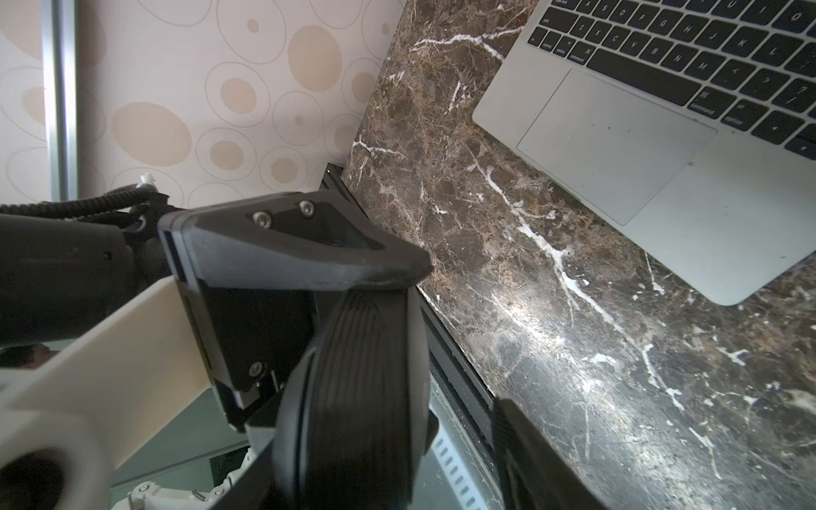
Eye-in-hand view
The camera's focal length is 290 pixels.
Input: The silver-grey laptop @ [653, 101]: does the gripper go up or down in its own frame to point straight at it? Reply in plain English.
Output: For pointing at the silver-grey laptop @ [653, 101], the required vertical shift in the gripper's own frame is up.
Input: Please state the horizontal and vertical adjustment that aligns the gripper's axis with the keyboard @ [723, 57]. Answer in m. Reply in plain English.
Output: Aligning the claw with the keyboard @ [723, 57] in the gripper's frame takes 0.230m to the right and 0.115m up.
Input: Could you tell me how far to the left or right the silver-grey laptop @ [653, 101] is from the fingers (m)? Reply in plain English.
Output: Taken left-right from the claw, the silver-grey laptop @ [653, 101] is located 0.203m to the right.
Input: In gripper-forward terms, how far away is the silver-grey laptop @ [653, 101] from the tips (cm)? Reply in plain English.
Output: Depth-wise, along the approach, the silver-grey laptop @ [653, 101] lies in front of the fingers by 20.4cm.
